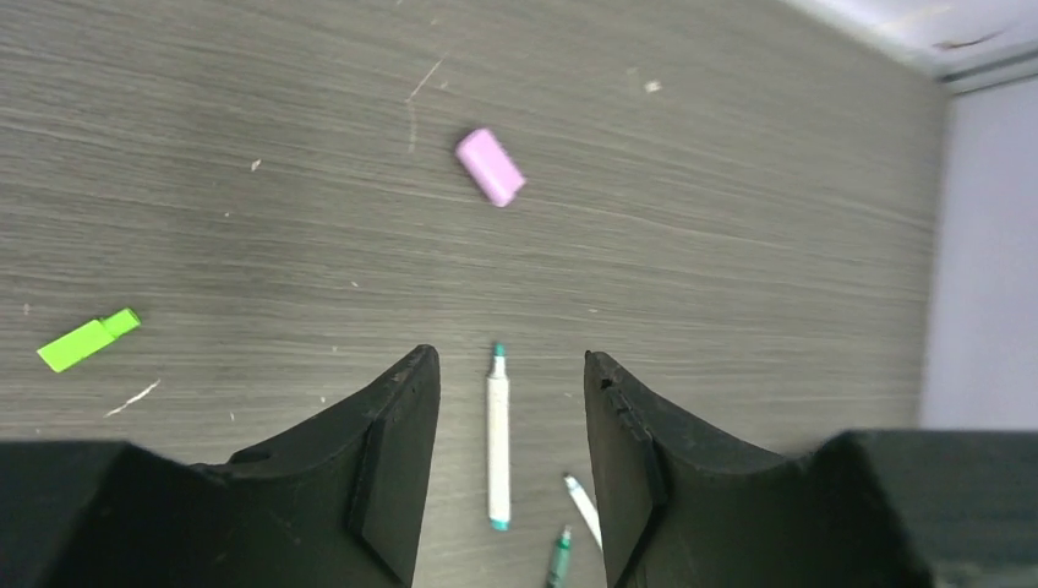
Set the gripper width for the pink-purple pen cap: how wide is it?
Answer:
2.4 centimeters
What's the straight distance from the pink-purple pen cap at [485, 158] over to the dark green pen at [560, 557]?
a. 12.2 centimeters
b. 53.7 centimeters
c. 25.6 centimeters
d. 5.8 centimeters
Answer:
c
How long is the pink-purple pen cap, measured along its longest visible side?
a. 18.3 centimeters
b. 11.3 centimeters
c. 4.3 centimeters
d. 6.9 centimeters
Answer:
c
Range to the dark green pen?
a. 16.0 centimeters
b. 23.5 centimeters
c. 34.4 centimeters
Answer:
c
